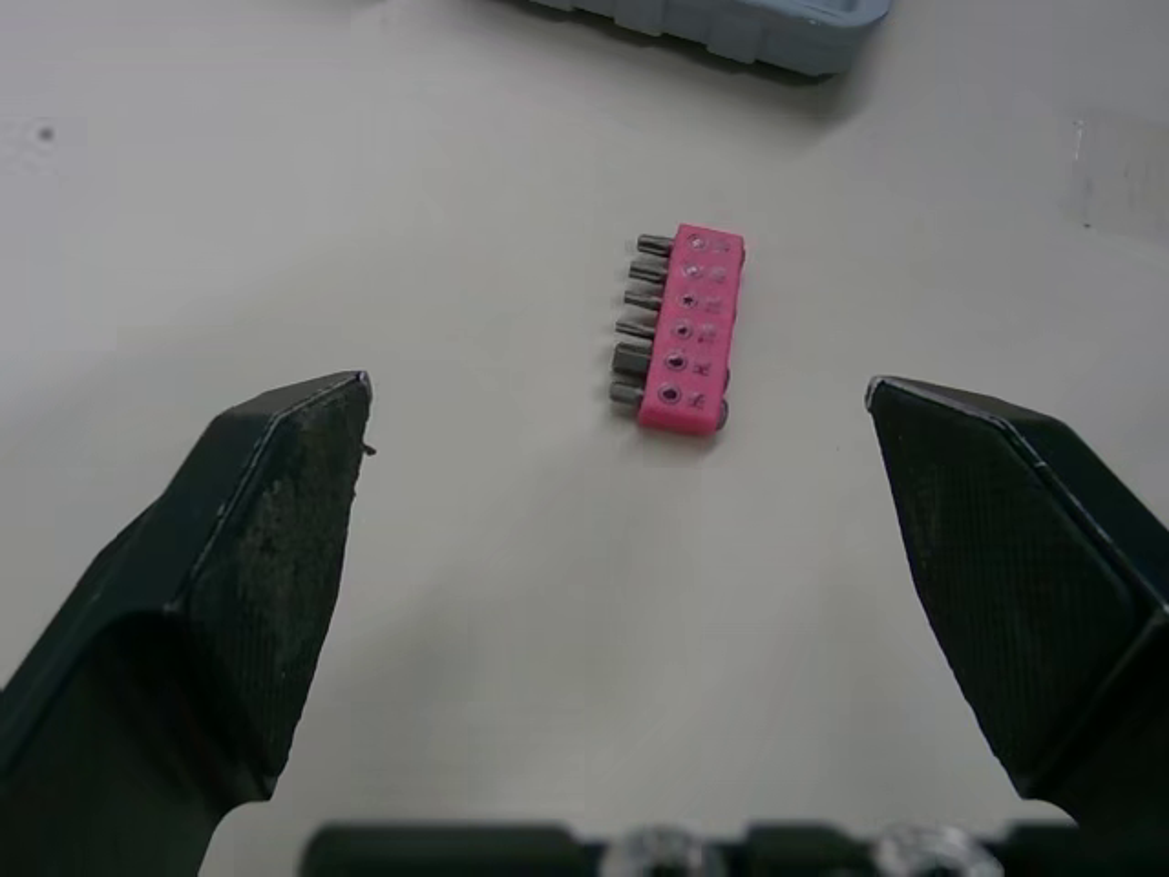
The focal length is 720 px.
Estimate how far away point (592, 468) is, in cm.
14.8
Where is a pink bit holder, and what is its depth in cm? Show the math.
Location: (671, 379)
Endpoints: (618, 322), (731, 334)
Apparent span = √((731 - 618)² + (334 - 322)²) = 114 px
Actual span ≈ 2.5 cm
Depth = focal length · actual span / apparent span = 720 · 2.5 / 114 = 15.8 cm
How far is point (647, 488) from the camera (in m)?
0.15
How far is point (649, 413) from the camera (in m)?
0.15
